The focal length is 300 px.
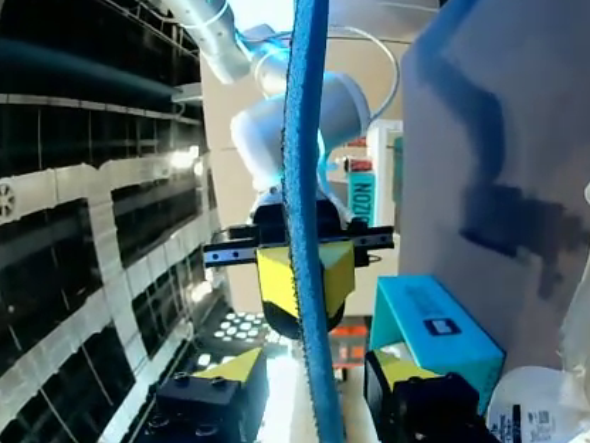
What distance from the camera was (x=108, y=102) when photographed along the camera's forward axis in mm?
4315

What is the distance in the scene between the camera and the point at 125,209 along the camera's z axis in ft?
16.06

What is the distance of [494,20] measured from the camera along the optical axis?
12.30 inches

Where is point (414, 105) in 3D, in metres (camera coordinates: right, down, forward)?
(0.338, -0.338, 0.771)

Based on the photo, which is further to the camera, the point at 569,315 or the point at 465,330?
the point at 465,330

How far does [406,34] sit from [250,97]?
1226 mm

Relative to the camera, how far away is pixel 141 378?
14.936 feet

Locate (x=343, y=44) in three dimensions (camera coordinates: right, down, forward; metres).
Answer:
(0.312, -1.222, 1.795)

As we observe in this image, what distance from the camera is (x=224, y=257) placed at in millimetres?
207

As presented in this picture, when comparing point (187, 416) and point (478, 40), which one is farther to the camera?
point (478, 40)

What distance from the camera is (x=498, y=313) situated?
0.36 meters

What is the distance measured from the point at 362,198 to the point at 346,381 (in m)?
6.15

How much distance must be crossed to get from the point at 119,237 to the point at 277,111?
5.39 metres

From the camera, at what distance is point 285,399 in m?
5.63

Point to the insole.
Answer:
(311, 216)

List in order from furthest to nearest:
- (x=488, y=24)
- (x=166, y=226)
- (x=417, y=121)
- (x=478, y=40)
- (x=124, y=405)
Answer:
(x=166, y=226) > (x=124, y=405) > (x=417, y=121) > (x=478, y=40) > (x=488, y=24)

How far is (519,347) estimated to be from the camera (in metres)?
0.29

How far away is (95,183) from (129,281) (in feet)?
6.04
